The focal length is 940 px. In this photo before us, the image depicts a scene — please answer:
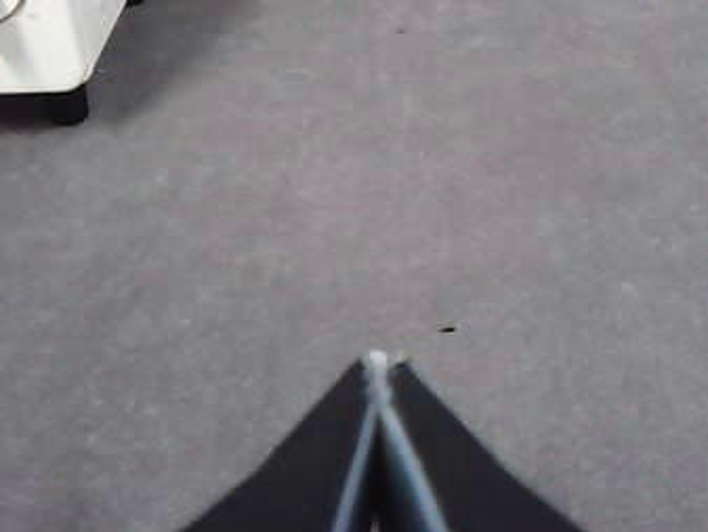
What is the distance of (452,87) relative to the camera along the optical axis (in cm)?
45.9

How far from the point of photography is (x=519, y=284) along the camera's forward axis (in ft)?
1.103

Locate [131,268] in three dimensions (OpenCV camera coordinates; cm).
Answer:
(-8.2, 0.1, 35.3)

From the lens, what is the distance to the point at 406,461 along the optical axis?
0.100 metres

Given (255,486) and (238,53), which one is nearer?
(255,486)

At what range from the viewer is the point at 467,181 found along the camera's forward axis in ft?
1.285

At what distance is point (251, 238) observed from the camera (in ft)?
1.196

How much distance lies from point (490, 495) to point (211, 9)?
496 mm

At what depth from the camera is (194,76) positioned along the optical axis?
1.570 feet

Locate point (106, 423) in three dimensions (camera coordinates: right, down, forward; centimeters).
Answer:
(-7.5, 4.7, 29.3)

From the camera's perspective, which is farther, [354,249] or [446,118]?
[446,118]

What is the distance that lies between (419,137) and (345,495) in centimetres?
34.0

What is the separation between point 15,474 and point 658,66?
352 mm

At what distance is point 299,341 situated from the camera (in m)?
0.318

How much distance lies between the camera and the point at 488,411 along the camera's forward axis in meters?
0.290

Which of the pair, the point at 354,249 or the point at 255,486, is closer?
the point at 255,486

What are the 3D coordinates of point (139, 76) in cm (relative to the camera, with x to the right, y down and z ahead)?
(-10.8, -9.6, 47.8)

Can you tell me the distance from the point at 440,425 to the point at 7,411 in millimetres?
225

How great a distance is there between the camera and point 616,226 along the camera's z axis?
36.3 cm

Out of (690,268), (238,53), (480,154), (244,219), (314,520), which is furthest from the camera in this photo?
(238,53)

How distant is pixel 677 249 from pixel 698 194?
1.56 inches

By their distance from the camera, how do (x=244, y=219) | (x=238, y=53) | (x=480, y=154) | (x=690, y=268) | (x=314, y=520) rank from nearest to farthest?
(x=314, y=520) < (x=690, y=268) < (x=244, y=219) < (x=480, y=154) < (x=238, y=53)

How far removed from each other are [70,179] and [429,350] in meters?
0.181
